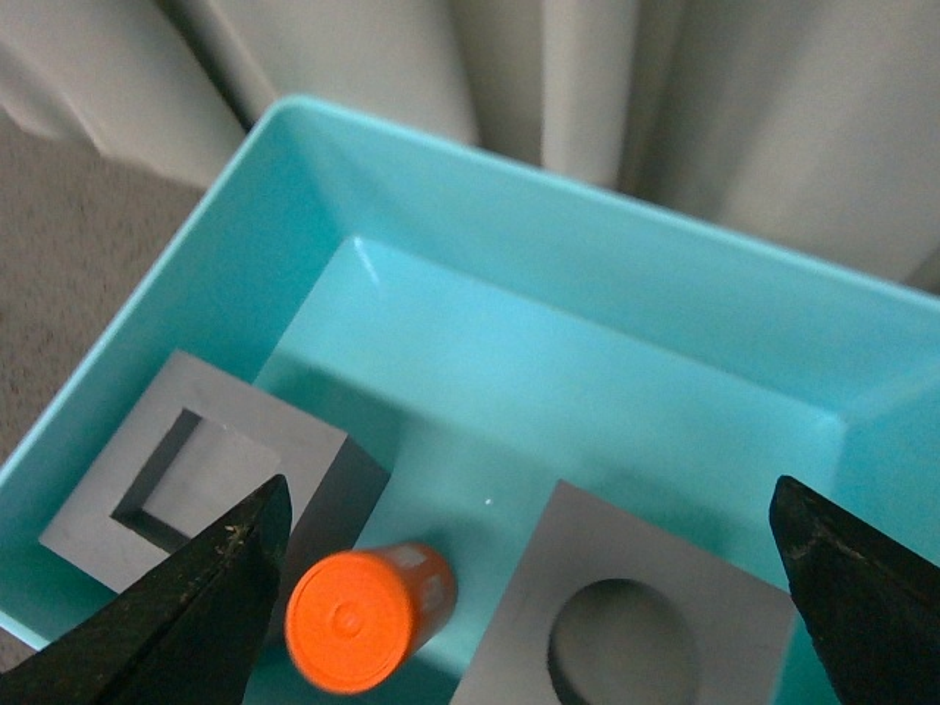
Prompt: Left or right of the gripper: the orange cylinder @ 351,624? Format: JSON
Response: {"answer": "left"}

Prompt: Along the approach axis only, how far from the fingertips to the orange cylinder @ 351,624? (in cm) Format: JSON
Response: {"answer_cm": 5.1}

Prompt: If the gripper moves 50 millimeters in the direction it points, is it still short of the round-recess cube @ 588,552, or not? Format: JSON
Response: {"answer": true}

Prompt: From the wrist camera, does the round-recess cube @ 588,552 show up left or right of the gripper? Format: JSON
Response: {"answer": "right"}

